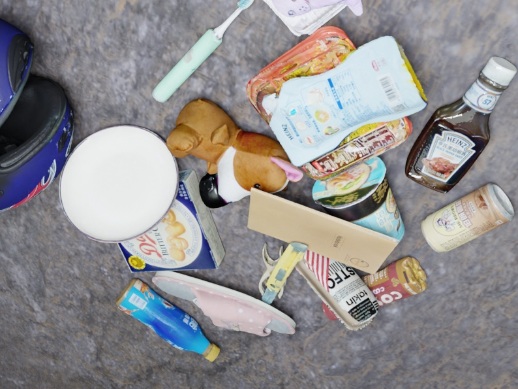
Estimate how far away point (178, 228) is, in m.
1.012
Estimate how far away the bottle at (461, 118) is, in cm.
79.0
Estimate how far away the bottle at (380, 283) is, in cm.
97.0
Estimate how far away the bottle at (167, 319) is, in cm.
114.9
